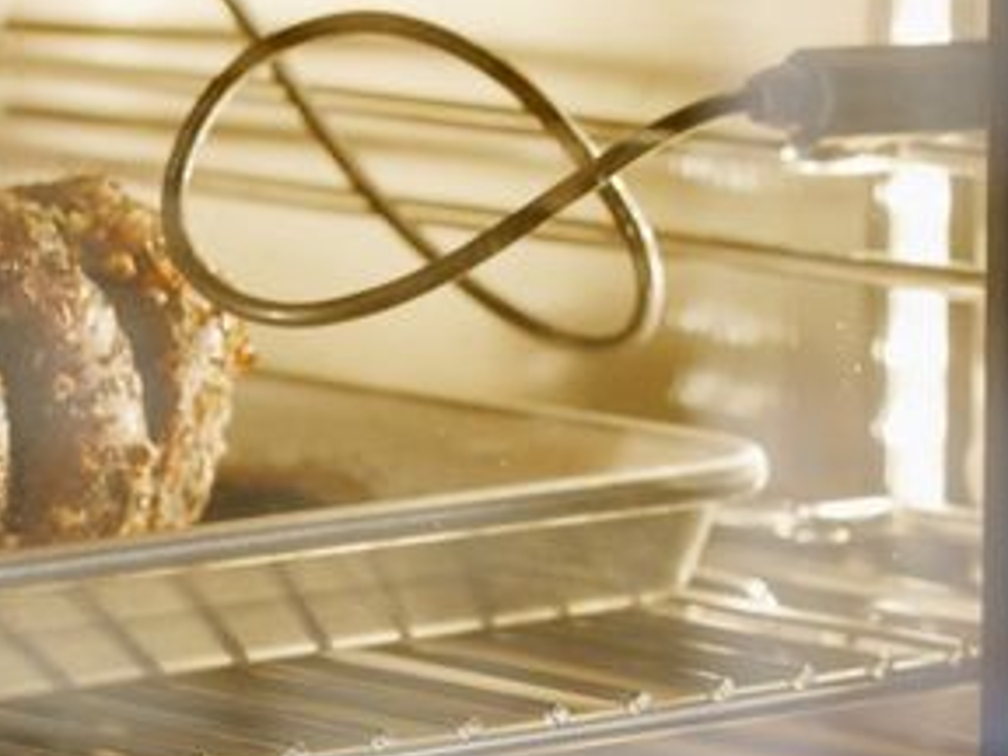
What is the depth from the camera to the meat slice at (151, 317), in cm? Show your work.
Edge pixels: (61, 178), (198, 521)
Real size parallel to the image plane ~ 9.7 cm
Apparent size = sqrt((198 - 61)**2 + (521 - 178)**2) = 369 px
Focal length ~ 5420 px
Depth = focal length * real size / apparent size = 5420 * 9.7 / 369 = 142.5 cm
